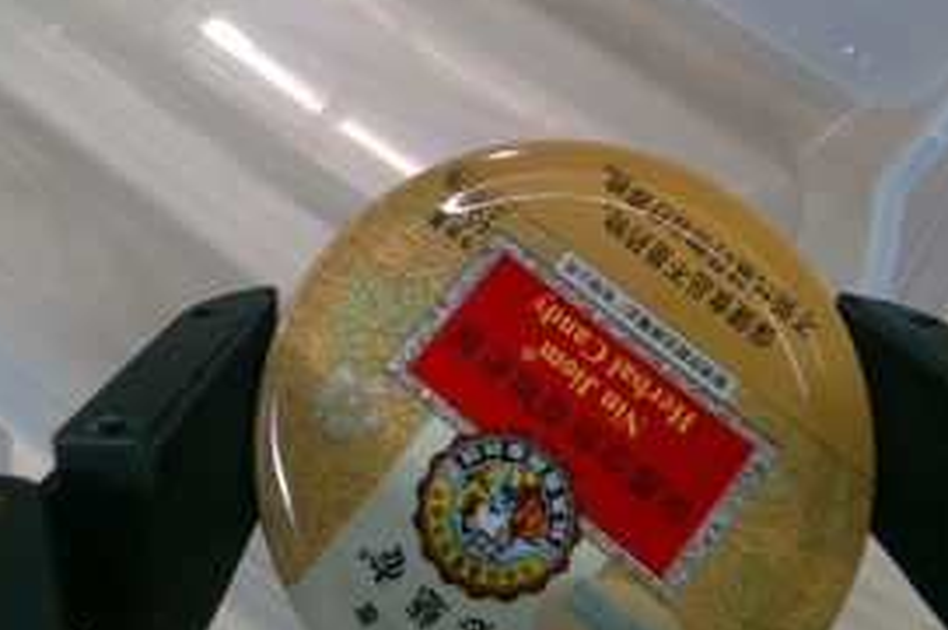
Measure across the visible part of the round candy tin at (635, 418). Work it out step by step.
True span ~ 6.5 cm
Edge pixels: (260, 418), (869, 418)
Span in the image = 869 - 260 = 609 px
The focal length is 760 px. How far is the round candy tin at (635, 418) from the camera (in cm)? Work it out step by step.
Distance = focal length * true span / span in the image = 760 * 6.5 / 609 = 8.1 cm
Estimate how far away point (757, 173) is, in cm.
24.6
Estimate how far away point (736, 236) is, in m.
0.08
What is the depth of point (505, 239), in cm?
8.3
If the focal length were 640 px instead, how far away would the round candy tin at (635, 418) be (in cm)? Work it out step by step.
Distance = focal length * true span / span in the image = 640 * 6.5 / 609 = 6.8 cm
